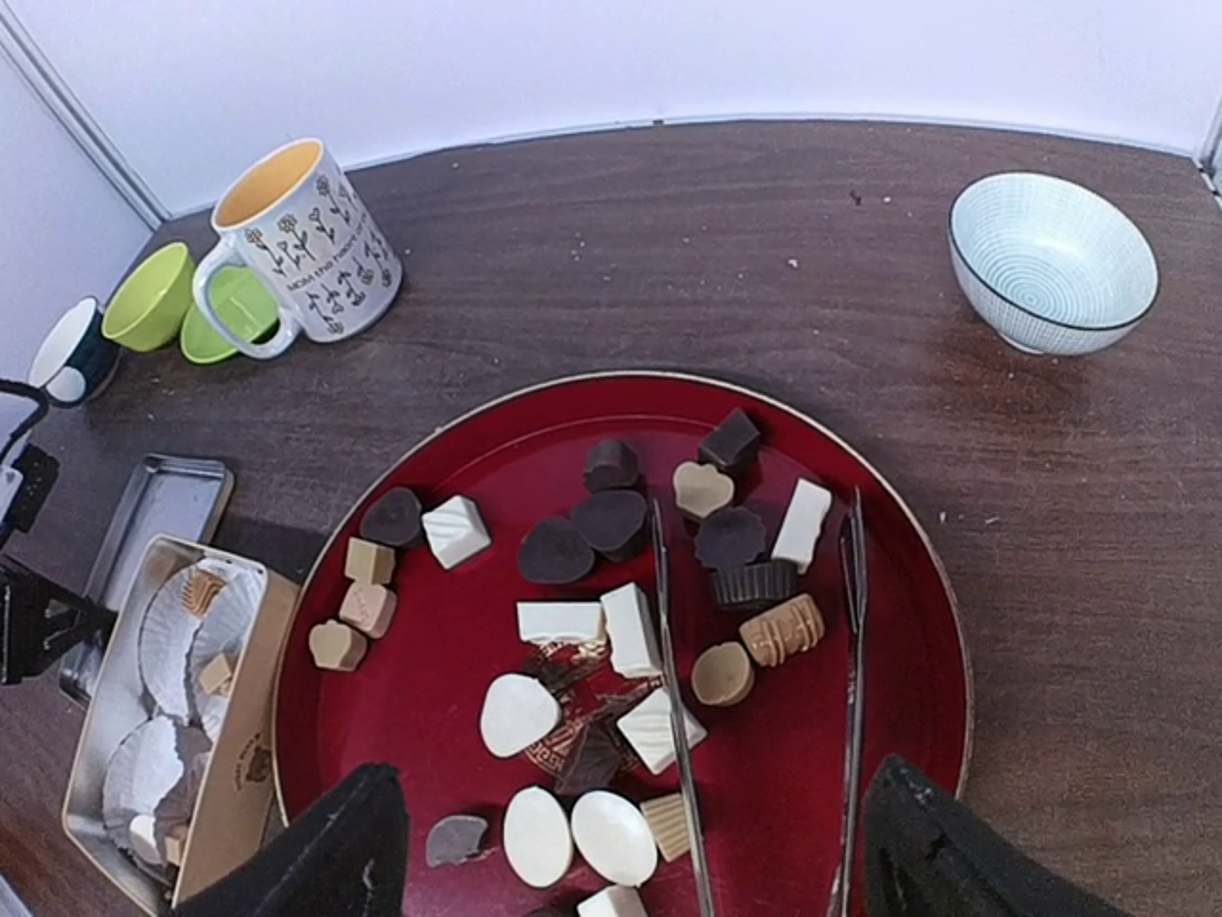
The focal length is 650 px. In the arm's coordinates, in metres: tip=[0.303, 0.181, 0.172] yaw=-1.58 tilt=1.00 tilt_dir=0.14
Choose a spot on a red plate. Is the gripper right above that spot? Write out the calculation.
Red plate: at (770, 759)
Where the gripper would land: (729, 812)
Gap right in the picture ≈ 0.018 m
Gap up in the picture ≈ 0.020 m
Picture right, in the arm's axes = (cos(yaw), sin(yaw)) = (cos(-1.58), sin(-1.58)) = (-0.009, -1.000)
Picture up, in the arm's axes = (-sin(yaw), cos(yaw)) = (1.000, -0.009)
Move = gap right × picture right + gap up × picture up = 0.018 × (-0.009, -1.000) + 0.020 × (1.000, -0.009) = (0.020, -0.018) m
Target = tip + move = (0.303, 0.181) + (0.020, -0.018) = (0.323, 0.163) m
Length of the move = √(0.020² + (-0.018)²) = 0.027 m
Lined up (within 0.02 m)? 0.027 ≥ 0.02, so no
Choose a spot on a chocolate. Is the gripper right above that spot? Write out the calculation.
Chocolate: at (554, 554)
Where the gripper would land: (729, 812)
Gap right in the picture ≈ -0.065 m
Gap up in the picture ≈ 0.109 m
Picture right, in the arm's axes = (cos(yaw), sin(yaw)) = (cos(-1.58), sin(-1.58)) = (-0.009, -1.000)
Picture up, in the arm's axes = (-sin(yaw), cos(yaw)) = (1.000, -0.009)
Move = gap right × picture right + gap up × picture up = -0.065 × (-0.009, -1.000) + 0.109 × (1.000, -0.009) = (0.110, 0.064) m
Target = tip + move = (0.303, 0.181) + (0.110, 0.064) = (0.413, 0.245) m
Length of the move = √(0.110² + 0.064²) = 0.127 m
Lined up (within 0.02 m)? 0.127 ≥ 0.02, so no
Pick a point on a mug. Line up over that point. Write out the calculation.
Mug: at (291, 220)
Where the gripper would land: (729, 812)
Gap right in the picture ≈ -0.209 m
Gap up in the picture ≈ 0.290 m
Picture right, in the arm's axes = (cos(yaw), sin(yaw)) = (cos(-1.58), sin(-1.58)) = (-0.009, -1.000)
Picture up, in the arm's axes = (-sin(yaw), cos(yaw)) = (1.000, -0.009)
Move = gap right × picture right + gap up × picture up = -0.209 × (-0.009, -1.000) + 0.290 × (1.000, -0.009) = (0.292, 0.206) m
Target = tip + move = (0.303, 0.181) + (0.292, 0.206) = (0.595, 0.387) m
Length of the move = √(0.292² + 0.206²) = 0.357 m
Lined up already (within 0.02 m)? 0.357 ≥ 0.02, so no
